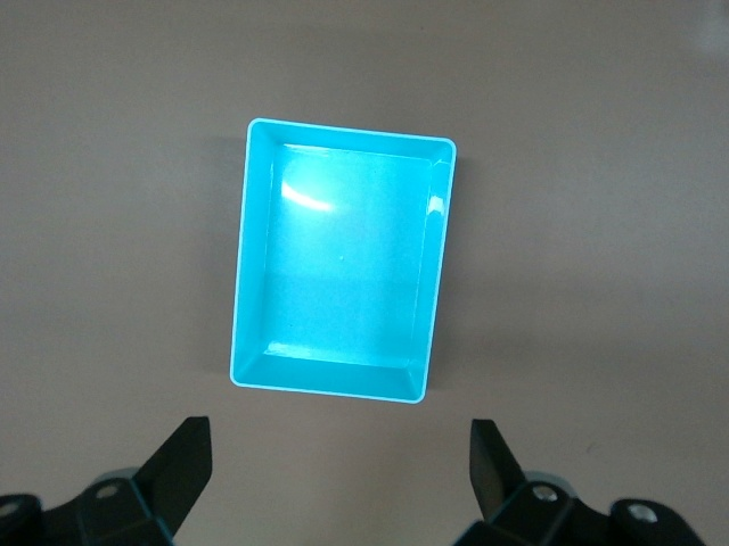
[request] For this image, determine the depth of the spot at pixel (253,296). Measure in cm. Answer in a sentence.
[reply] I'd say 58.5cm.
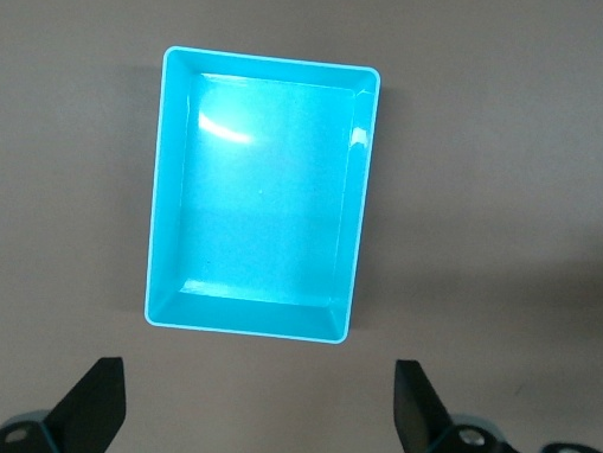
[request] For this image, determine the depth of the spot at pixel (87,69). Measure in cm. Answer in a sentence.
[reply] I'd say 58.5cm.
